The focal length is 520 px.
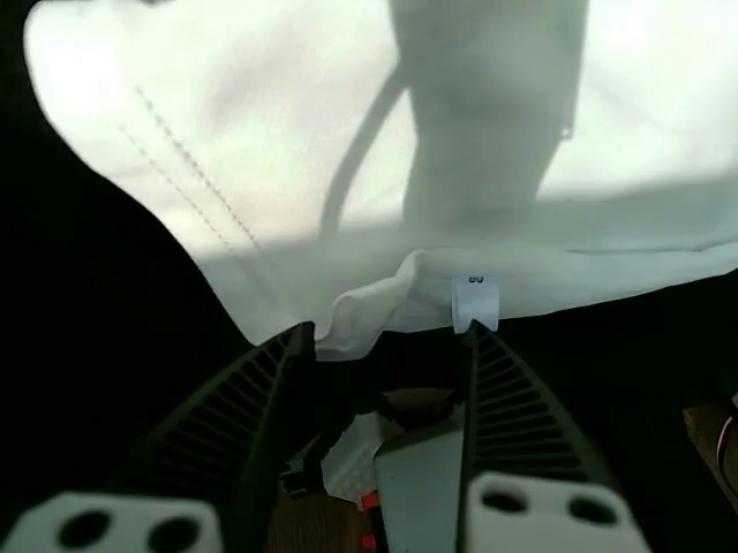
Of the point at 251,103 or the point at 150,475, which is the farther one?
the point at 251,103

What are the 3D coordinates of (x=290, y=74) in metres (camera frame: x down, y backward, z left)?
(-0.044, -0.120, 0.015)

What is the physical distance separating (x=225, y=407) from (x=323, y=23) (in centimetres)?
8.2

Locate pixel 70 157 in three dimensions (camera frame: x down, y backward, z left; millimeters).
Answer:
(-27, -129, 70)

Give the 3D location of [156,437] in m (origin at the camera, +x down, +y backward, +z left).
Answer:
(0.029, -0.091, 0.034)

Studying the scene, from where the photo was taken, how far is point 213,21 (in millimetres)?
110

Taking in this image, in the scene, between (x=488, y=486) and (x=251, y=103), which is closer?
(x=488, y=486)

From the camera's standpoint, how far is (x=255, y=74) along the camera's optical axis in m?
0.118

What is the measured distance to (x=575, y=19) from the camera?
0.119 m

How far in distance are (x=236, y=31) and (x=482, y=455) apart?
0.316 ft

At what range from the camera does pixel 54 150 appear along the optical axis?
5.04 inches

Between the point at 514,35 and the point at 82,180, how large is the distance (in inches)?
4.37

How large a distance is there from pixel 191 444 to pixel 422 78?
0.093 meters

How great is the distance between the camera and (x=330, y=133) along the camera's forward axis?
13.1 cm

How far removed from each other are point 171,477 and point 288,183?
7.8 cm

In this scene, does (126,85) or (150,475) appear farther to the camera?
(126,85)

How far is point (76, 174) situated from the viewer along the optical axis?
0.436ft

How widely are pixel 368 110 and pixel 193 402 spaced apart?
7.8 centimetres

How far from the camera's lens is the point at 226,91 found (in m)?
0.120

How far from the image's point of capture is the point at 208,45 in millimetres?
113

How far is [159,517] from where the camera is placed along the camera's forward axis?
0.237 ft
